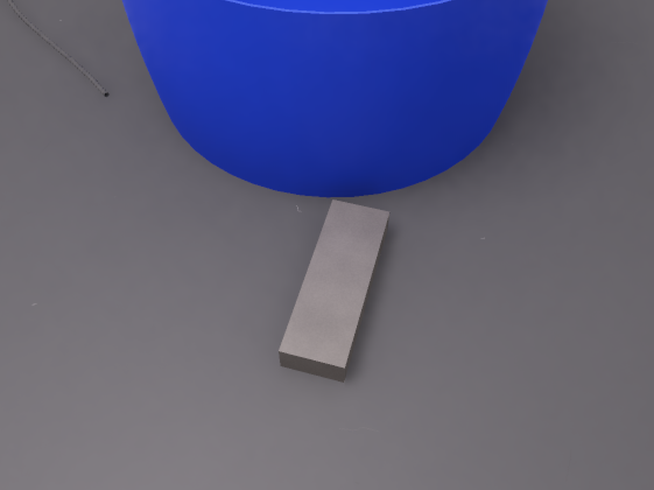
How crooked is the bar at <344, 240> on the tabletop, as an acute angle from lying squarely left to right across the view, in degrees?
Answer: 74 degrees
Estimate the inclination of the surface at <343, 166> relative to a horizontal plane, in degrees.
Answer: 83 degrees
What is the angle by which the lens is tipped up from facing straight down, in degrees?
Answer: 36 degrees
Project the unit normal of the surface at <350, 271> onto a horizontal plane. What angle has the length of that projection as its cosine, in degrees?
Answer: 90 degrees
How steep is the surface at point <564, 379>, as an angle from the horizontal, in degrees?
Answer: 0 degrees
